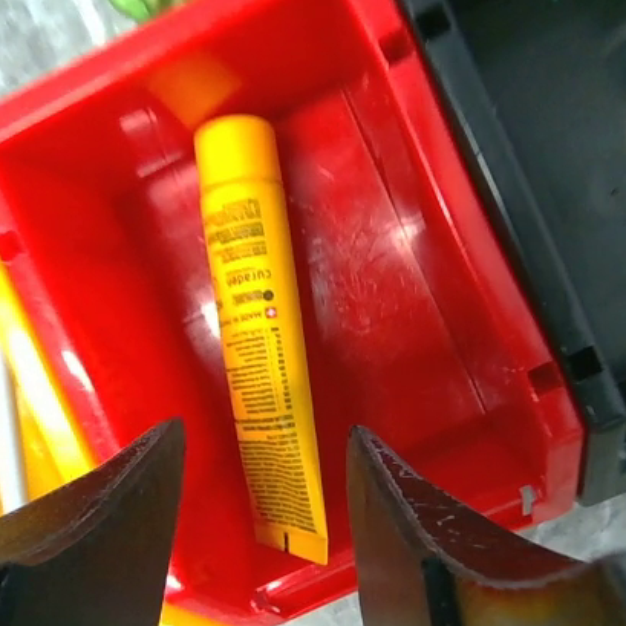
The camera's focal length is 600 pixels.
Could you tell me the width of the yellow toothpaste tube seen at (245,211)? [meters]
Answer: 0.028m.
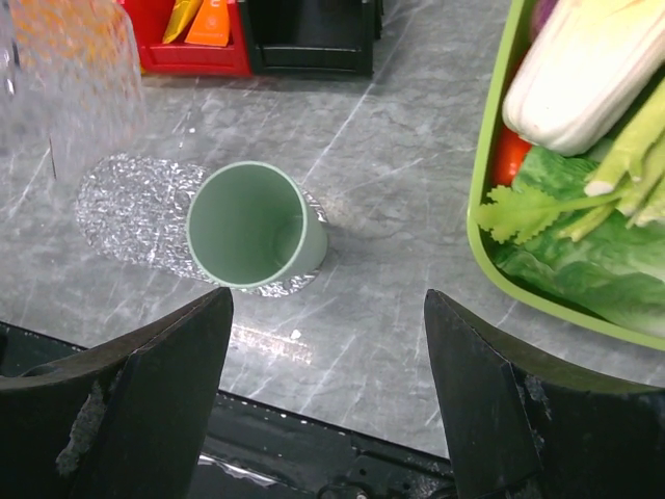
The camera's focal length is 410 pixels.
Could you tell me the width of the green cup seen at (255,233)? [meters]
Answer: 0.090m.
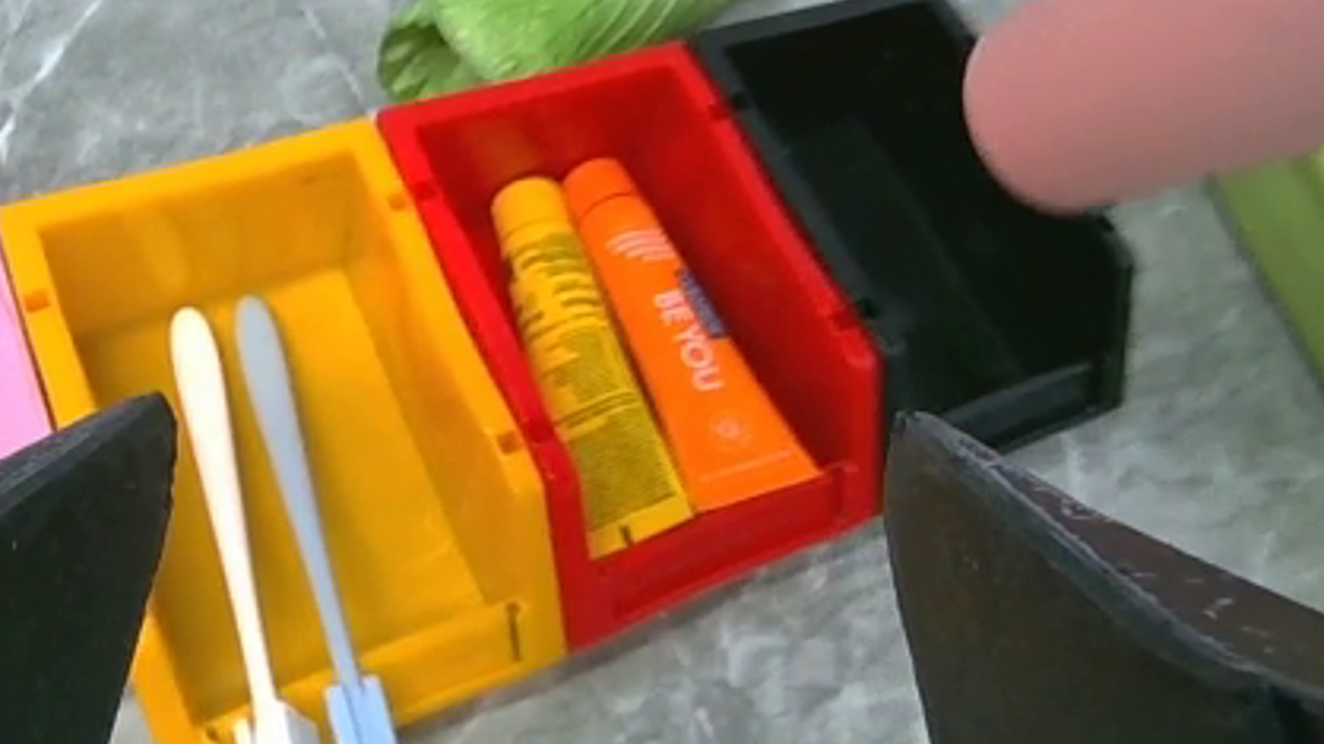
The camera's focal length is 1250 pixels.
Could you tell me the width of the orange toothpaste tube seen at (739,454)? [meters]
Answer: 0.034m.
